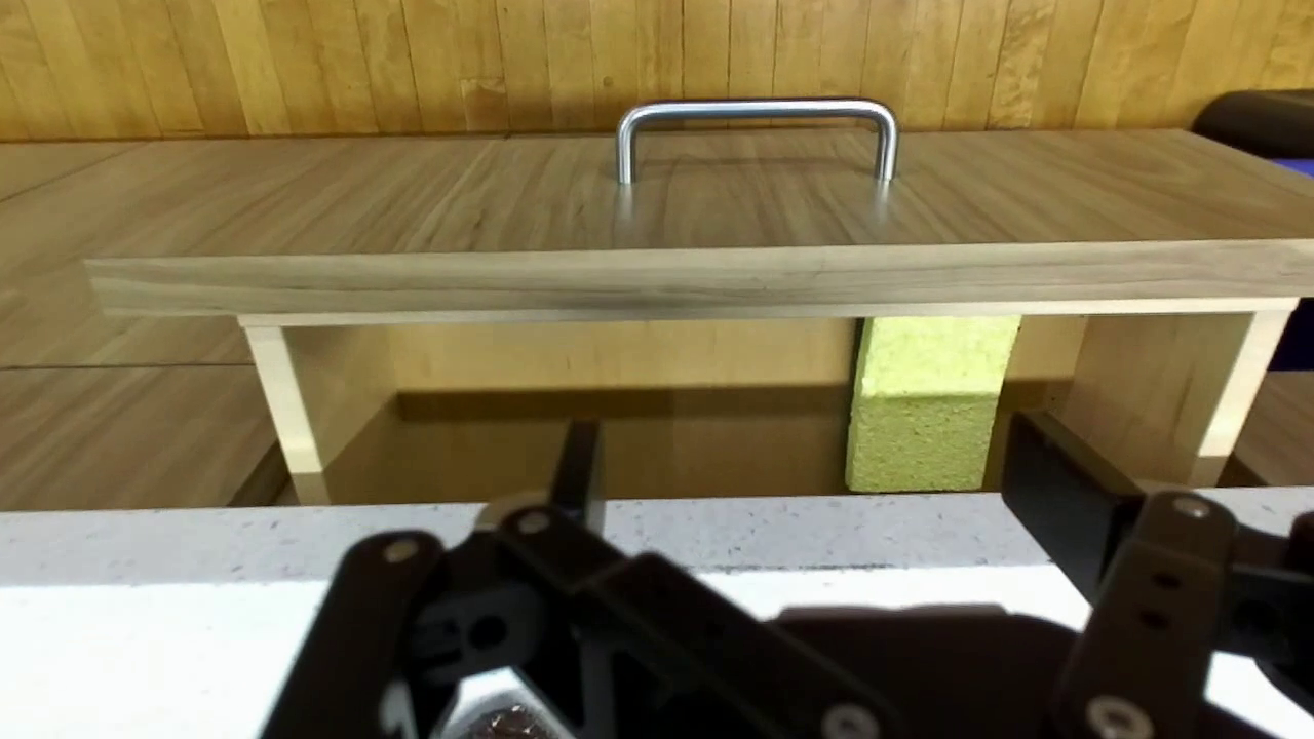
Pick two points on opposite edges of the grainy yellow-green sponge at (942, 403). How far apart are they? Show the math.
Physical span ≈ 7.0 cm
Edge pixels: (854, 397), (996, 408)
Apparent span = √((996 − 854)² + (408 − 397)²) = 142 px
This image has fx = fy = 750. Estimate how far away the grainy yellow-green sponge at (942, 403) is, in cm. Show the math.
Distance from the camera = focal length × physical span / apparent span = 750 × 7.0 / 142 = 37.0 cm
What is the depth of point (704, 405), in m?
0.383
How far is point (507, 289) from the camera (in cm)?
23.6
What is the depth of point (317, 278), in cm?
23.3
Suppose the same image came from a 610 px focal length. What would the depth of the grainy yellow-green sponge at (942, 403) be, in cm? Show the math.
Distance from the camera = focal length × physical span / apparent span = 610 × 7.0 / 142 = 30.1 cm
